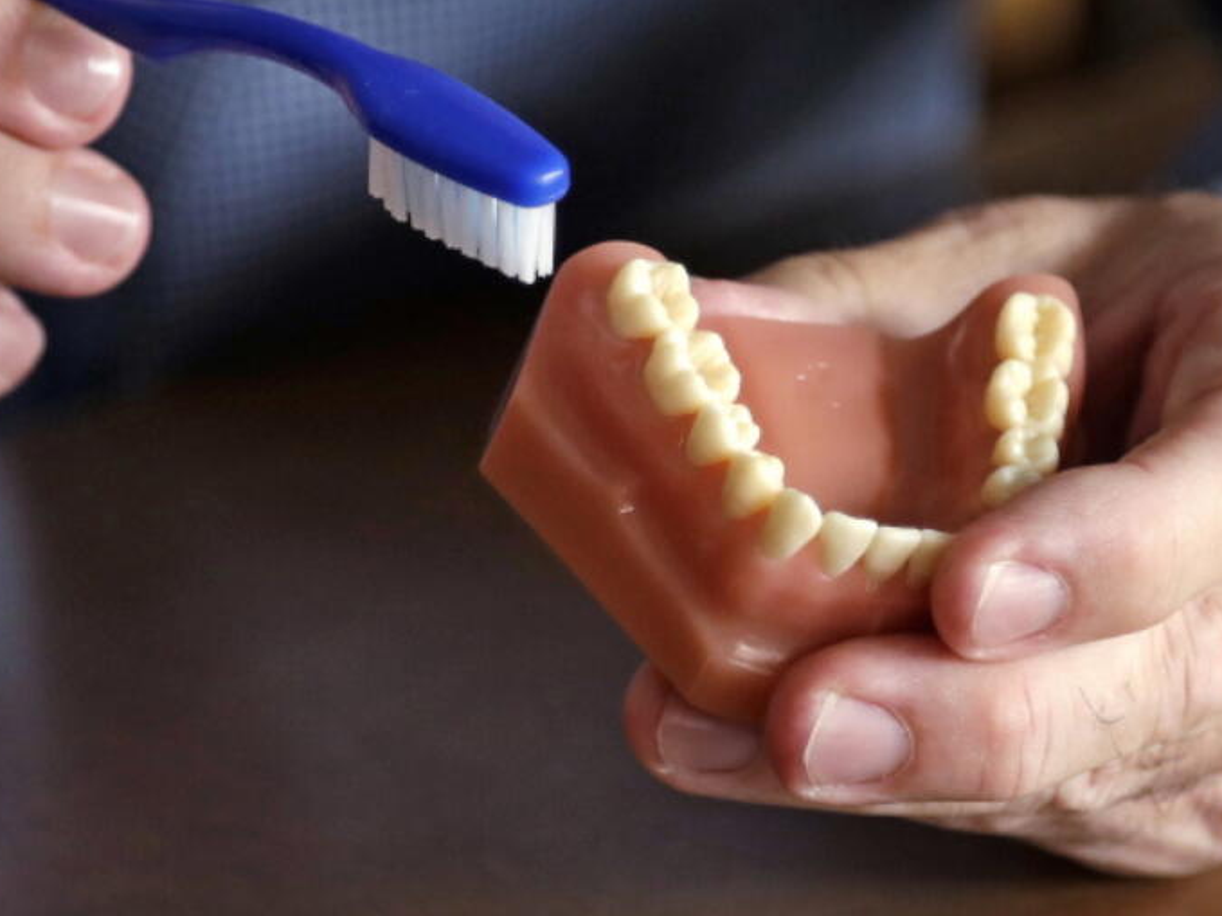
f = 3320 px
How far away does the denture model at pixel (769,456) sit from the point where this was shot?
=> Looks like 470 mm.
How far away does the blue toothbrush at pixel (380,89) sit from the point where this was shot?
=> Looks like 472 mm.
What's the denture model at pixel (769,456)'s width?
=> About 61 mm across.
